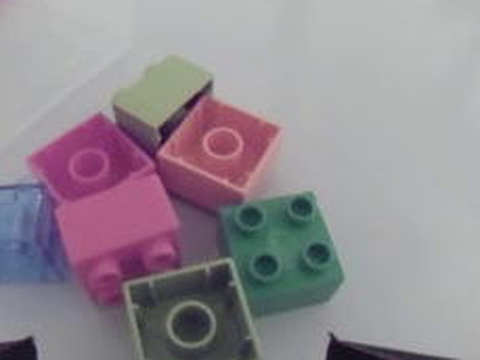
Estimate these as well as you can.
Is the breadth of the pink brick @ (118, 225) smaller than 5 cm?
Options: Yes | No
Yes

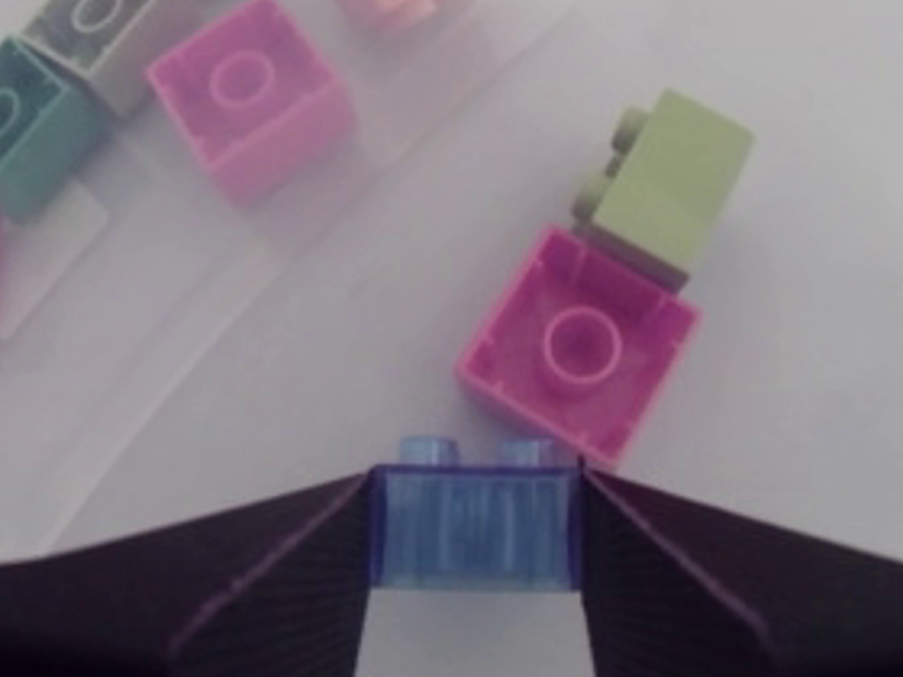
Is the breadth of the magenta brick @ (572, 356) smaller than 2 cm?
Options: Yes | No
No

